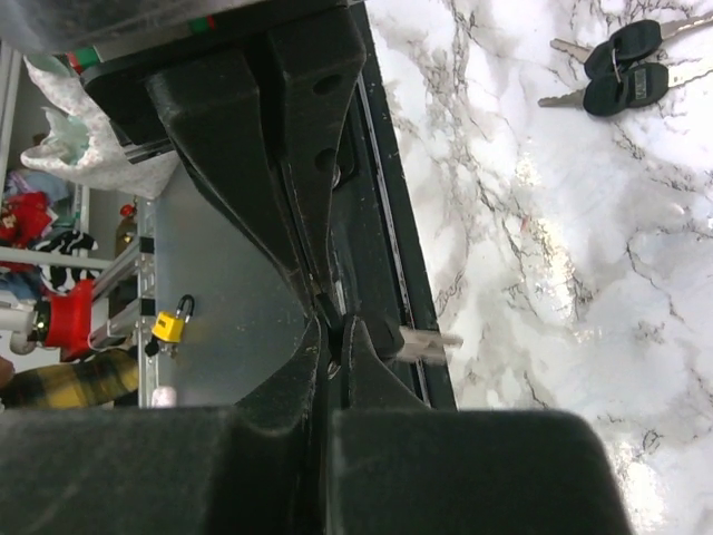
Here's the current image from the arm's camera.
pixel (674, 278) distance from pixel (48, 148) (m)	0.815
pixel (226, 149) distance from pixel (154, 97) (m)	0.021
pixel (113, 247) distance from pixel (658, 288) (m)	2.319
